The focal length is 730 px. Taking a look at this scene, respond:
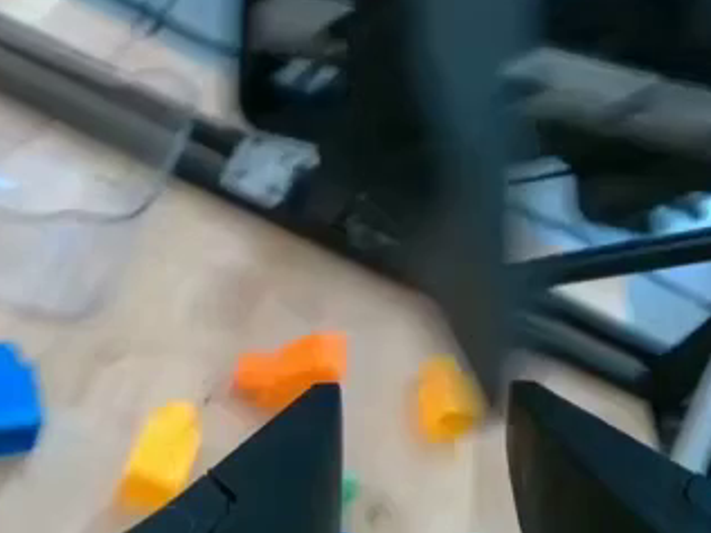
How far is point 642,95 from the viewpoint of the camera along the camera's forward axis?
14.5cm

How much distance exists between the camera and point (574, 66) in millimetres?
144

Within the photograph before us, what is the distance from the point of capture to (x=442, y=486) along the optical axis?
1.662ft

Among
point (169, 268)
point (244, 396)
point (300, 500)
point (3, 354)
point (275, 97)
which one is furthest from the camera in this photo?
point (169, 268)

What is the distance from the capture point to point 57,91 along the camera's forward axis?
582mm

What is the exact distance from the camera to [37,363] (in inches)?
17.02

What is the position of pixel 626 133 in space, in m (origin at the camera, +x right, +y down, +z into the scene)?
(0.056, -0.028, 0.152)

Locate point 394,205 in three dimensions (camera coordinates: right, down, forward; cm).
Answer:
(0.7, -1.1, 13.3)

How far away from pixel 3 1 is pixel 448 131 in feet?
2.195

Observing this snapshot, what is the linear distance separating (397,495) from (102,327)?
22.4 centimetres

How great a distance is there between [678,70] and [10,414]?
350 millimetres

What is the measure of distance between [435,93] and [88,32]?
65.1 cm

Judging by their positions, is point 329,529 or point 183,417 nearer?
point 329,529

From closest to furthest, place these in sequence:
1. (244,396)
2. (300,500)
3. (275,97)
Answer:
(300,500) → (275,97) → (244,396)

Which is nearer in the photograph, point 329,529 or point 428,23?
point 329,529

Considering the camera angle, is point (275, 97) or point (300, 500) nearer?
point (300, 500)

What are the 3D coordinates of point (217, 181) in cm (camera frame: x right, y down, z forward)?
(-11.4, -7.0, 60.0)

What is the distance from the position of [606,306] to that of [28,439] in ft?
1.820

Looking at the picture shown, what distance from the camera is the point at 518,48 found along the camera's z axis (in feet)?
0.384

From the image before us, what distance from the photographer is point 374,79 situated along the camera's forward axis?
130 millimetres

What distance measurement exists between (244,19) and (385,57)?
3.7cm

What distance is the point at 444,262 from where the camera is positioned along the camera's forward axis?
0.106 metres

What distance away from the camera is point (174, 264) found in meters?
0.536
